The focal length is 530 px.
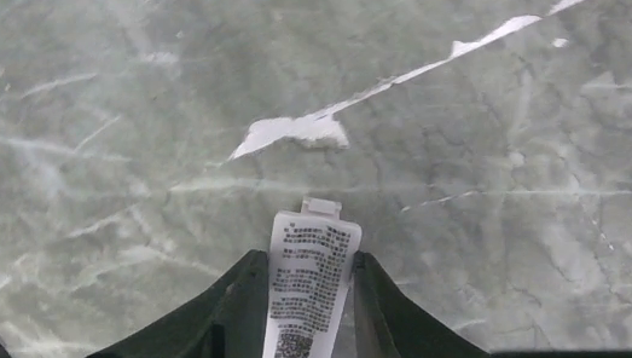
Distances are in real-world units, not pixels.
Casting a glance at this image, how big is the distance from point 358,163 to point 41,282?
10.7 cm

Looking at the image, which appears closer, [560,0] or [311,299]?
[560,0]

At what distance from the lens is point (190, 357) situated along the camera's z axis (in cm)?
7.4

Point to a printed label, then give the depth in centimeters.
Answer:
(311, 288), 15.7 centimeters

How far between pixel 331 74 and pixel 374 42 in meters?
0.01

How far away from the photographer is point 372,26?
0.14 meters

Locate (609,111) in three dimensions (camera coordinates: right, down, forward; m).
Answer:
(0.077, -0.018, 0.136)

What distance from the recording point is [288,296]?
0.16 m

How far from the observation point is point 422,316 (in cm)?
9.3

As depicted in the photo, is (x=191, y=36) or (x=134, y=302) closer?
(x=191, y=36)

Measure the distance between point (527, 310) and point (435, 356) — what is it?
0.311 feet

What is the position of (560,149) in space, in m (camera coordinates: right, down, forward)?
(0.066, -0.008, 0.140)

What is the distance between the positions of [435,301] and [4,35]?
0.14 metres

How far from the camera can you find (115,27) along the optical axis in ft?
0.46

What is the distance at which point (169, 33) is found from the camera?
0.14 m

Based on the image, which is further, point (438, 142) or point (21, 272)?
point (21, 272)

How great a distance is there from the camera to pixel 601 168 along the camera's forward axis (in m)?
0.14

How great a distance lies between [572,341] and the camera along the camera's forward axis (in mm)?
157
